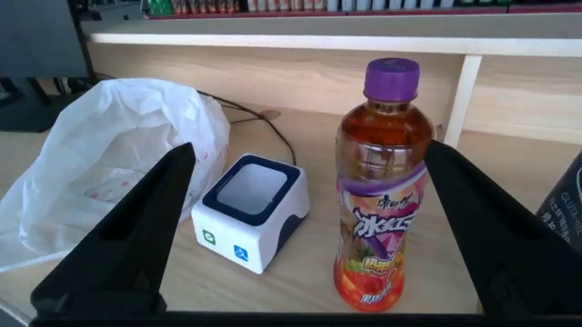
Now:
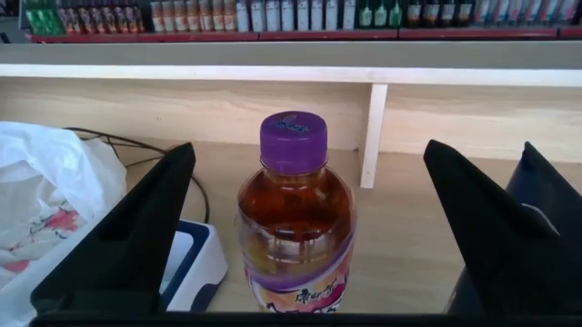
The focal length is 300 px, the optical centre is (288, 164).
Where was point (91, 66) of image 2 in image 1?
[211, 35]
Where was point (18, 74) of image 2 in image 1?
[157, 42]
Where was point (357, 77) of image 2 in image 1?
[452, 48]
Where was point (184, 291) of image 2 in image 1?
[277, 214]
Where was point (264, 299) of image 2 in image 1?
[351, 204]
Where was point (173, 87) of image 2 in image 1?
[271, 57]
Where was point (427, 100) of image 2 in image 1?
[526, 78]
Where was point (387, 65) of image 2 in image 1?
[484, 36]
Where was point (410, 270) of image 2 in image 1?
hidden
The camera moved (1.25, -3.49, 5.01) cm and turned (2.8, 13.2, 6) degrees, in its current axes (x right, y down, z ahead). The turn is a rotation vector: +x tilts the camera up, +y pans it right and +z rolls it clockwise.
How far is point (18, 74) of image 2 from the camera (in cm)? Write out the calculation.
Same point in image 1: (157, 42)
Lens distortion: small
With the camera's turn undone = (157, 42) rotated by (-2.8, -13.2, -6) degrees = (54, 62)
Disparity in x = 54 − 18 = 36 px
Pixels from centre = 54 − 288 = -234 px
Depth = (focal length × move right − pixels from centre × move ahead) / disparity = (300 × 1.25 − (-234) × 5.01) / 36 = (375 − (-1172.34)) / 36 = 1547.34 / 36 = 43.0 cm
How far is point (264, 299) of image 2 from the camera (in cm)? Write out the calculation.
Same point in image 1: (351, 204)
Lens distortion: small
With the camera's turn undone = (351, 204) rotated by (-2.8, -13.2, -6) degrees = (286, 215)
Disparity in y = 215 − 299 = -84 px
Pixels from centre = 215 − 164 = 51 px
Depth = (focal length × move down − pixels from centre × move ahead) / disparity = (300 × (-3.49) − 51 × 5.01) / (-84) = (-1047 − 255.51) / (-84) = -1302.51 / (-84) = 15.5 cm
